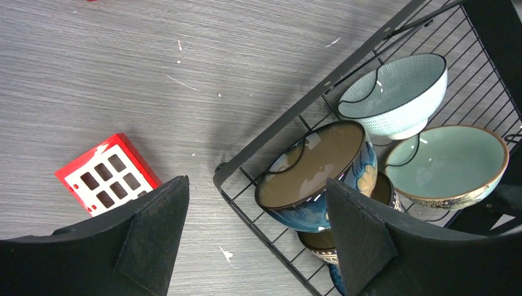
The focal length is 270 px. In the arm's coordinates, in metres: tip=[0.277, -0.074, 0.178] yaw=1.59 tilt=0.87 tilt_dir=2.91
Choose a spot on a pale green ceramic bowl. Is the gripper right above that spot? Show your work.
Pale green ceramic bowl: at (457, 156)
Going straight down, the gripper lands at: (217, 160)
Gap right in the image ≈ 0.272 m
Gap up in the image ≈ 0.004 m
Image right, in the arm's axes = (cos(yaw), sin(yaw)) = (cos(1.59), sin(1.59)) = (-0.019, 1.000)
Image up, in the arm's axes = (-sin(yaw), cos(yaw)) = (-1.000, -0.019)
Move = gap right · image right + gap up · image up = 0.272 · (-0.019, 1.000) + 0.004 · (-1.000, -0.019) = (-0.009, 0.272) m
Goal = tip + move = (0.277, -0.074) + (-0.009, 0.272) = (0.268, 0.198) m
Length of the move = √((-0.009)² + 0.272²) = 0.272 m
Lined up (within 0.02 m)? 0.272 ≥ 0.02, so no
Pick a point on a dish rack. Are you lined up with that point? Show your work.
Dish rack: at (448, 29)
Going straight down, the gripper lands at: (217, 160)
Gap right in the image ≈ 0.328 m
Gap up in the image ≈ 0.183 m
Image right, in the arm's axes = (cos(yaw), sin(yaw)) = (cos(1.59), sin(1.59)) = (-0.019, 1.000)
Image up, in the arm's axes = (-sin(yaw), cos(yaw)) = (-1.000, -0.019)
Move = gap right · image right + gap up · image up = 0.328 · (-0.019, 1.000) + 0.183 · (-1.000, -0.019) = (-0.189, 0.325) m
Goal = tip + move = (0.277, -0.074) + (-0.189, 0.325) = (0.088, 0.251) m
Length of the move = √((-0.189)² + 0.325²) = 0.376 m
Lined up (within 0.02 m)? 0.376 ≥ 0.02, so no
